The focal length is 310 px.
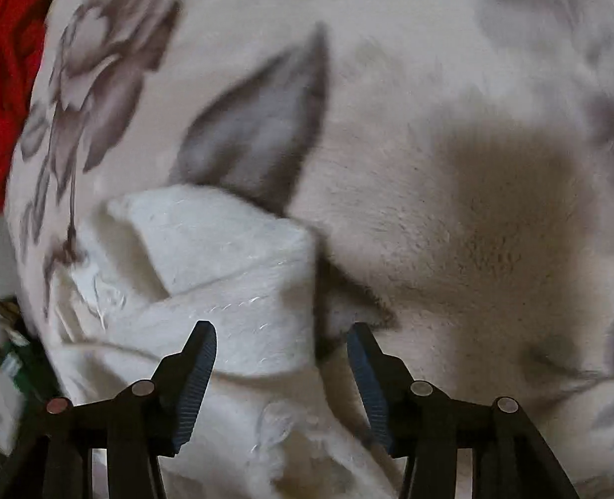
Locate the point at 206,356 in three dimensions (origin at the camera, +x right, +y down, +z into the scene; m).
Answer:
(-0.035, 0.038, 0.100)

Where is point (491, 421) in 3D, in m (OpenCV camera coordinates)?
(0.050, 0.045, 0.061)

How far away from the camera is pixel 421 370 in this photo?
0.148 meters

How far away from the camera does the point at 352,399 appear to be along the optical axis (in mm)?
169

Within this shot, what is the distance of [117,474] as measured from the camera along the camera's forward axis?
1.61 inches

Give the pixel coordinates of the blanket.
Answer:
(433, 61)

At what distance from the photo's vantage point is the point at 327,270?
16.6 cm

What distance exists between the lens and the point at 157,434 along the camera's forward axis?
59mm

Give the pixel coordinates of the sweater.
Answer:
(234, 269)

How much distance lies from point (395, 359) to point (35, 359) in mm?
1057

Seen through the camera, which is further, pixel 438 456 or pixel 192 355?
pixel 192 355

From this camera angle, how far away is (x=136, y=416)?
0.059 metres

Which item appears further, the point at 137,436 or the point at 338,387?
the point at 338,387

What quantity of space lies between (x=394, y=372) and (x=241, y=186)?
142mm

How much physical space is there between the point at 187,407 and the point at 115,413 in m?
0.022

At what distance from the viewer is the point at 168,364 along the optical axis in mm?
85

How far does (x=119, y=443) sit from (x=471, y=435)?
0.286ft

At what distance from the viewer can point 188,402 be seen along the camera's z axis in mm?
77

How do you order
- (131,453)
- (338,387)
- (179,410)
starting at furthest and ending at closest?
1. (338,387)
2. (179,410)
3. (131,453)
